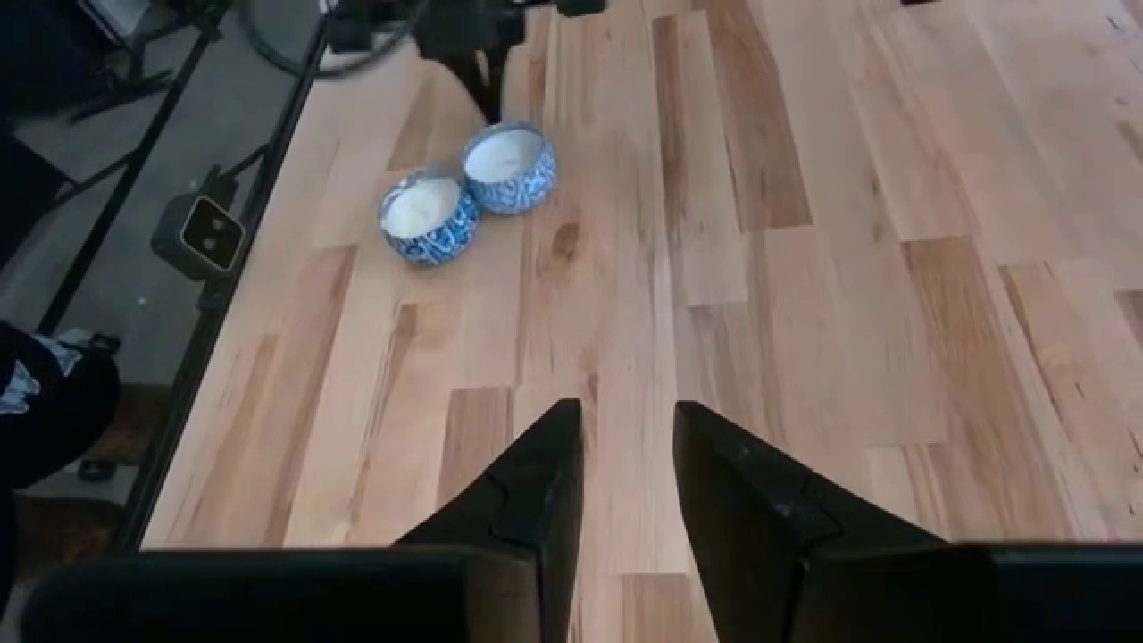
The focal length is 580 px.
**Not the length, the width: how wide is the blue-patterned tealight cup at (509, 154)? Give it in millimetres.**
61 millimetres

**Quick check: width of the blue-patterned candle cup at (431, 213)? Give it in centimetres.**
5.9 centimetres

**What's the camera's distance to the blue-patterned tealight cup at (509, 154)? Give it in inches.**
15.6 inches

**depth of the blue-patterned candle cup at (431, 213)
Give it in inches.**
14.7 inches

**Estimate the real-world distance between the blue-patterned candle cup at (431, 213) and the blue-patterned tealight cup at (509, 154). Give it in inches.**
2.7 inches

